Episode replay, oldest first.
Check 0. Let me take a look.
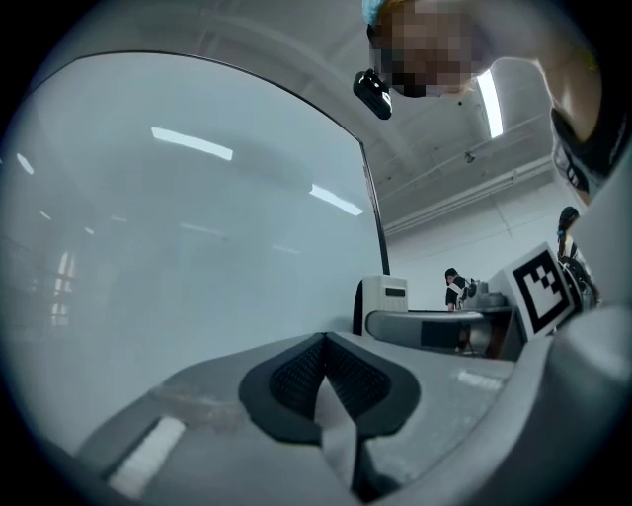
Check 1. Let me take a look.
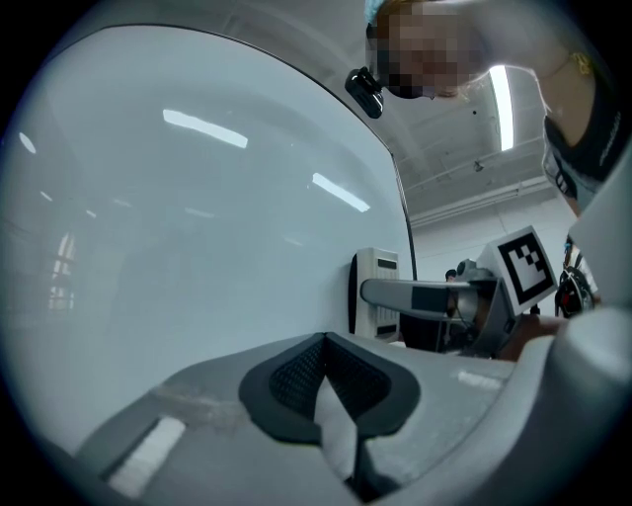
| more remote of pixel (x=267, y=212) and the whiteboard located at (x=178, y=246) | pixel (x=267, y=212) |
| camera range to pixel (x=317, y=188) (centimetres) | 20 |
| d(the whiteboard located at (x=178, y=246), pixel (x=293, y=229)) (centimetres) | 11 |
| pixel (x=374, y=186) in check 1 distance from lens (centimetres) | 30 |
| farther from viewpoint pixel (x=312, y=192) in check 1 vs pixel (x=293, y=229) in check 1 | pixel (x=312, y=192) in check 1 |
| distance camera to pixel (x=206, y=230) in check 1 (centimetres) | 11 |
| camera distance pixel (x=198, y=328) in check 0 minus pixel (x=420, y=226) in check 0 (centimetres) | -240 |
